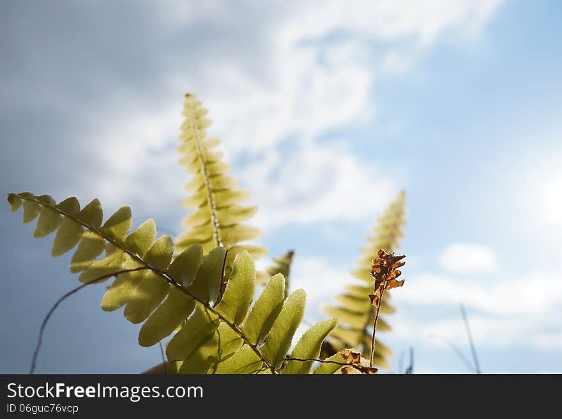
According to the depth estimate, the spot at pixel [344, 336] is 384 millimetres from the camera.
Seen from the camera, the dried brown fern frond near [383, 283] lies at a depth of 241 millimetres.
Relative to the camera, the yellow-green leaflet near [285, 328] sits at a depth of 241 millimetres.
